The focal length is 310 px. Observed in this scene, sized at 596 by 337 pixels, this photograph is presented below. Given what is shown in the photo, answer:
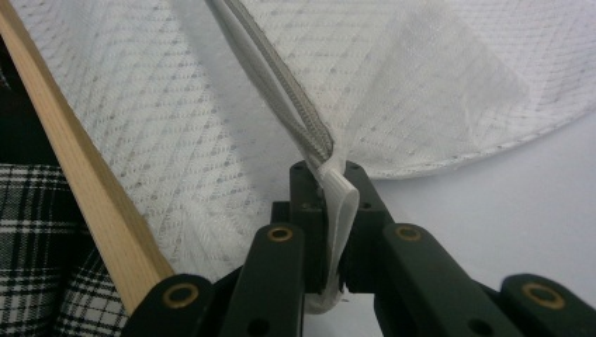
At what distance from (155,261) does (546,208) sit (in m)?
0.18

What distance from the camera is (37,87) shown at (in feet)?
0.49

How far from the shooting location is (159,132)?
121mm

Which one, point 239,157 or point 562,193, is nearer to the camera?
point 239,157

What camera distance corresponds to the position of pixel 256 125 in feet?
0.41

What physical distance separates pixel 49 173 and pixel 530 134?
27.2cm

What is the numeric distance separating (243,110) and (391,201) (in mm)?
79

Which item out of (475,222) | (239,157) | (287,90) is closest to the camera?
(287,90)

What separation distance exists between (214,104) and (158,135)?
0.03m

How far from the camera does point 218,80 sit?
0.13m

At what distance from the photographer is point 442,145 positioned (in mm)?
147

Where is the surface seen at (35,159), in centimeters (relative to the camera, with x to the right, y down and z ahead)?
(-15.5, -0.6, 17.9)

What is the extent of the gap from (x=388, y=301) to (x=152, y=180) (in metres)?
0.09

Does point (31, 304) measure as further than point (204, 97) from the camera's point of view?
Yes

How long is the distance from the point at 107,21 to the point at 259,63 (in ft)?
0.30

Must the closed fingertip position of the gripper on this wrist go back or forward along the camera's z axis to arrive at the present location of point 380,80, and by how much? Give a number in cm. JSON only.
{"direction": "forward", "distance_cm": 4.2}

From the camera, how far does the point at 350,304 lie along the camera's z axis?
124 mm

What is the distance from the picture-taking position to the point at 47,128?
0.487ft

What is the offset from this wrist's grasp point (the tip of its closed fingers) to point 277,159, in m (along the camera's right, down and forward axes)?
(-0.017, -0.012, 0.010)

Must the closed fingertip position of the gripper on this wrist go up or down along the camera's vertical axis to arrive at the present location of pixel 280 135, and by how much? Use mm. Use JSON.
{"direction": "up", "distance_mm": 22}

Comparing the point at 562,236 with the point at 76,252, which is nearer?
the point at 562,236

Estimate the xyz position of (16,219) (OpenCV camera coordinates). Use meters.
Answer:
(-0.155, 0.028, 0.167)

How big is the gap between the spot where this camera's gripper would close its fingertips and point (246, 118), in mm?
44

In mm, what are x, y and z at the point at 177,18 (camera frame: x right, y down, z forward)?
(-57, -72, 144)

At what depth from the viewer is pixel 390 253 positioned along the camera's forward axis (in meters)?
0.07

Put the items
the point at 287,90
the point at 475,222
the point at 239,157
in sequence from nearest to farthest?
1. the point at 287,90
2. the point at 239,157
3. the point at 475,222

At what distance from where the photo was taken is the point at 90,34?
14.4cm
